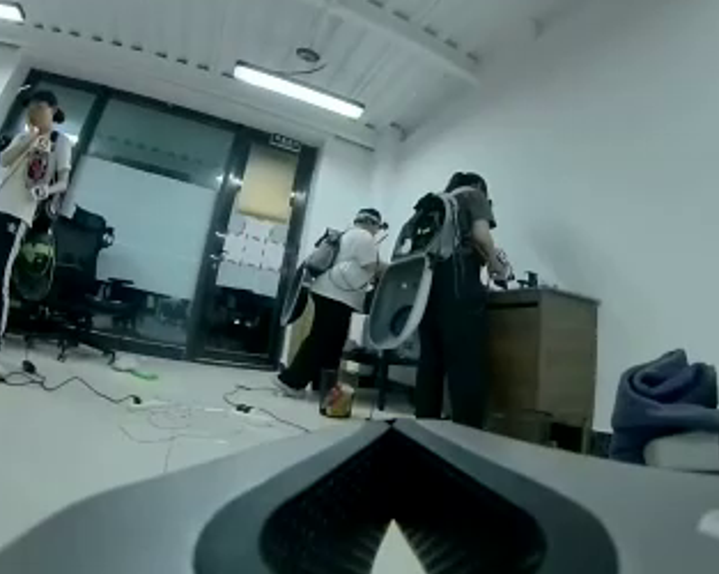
pixel 235,230 depth value: 3.49 m
which farther pixel 171,469 vs pixel 609,221: Pixel 609,221
camera depth of pixel 313,8: 2.26 m
depth of pixel 90,405: 1.24 m
pixel 203,439 camera range: 1.20 m
sensor-to-pixel 665,274 distance: 1.17 m
Euclidean distance pixel 171,469 to pixel 609,221: 2.03 m
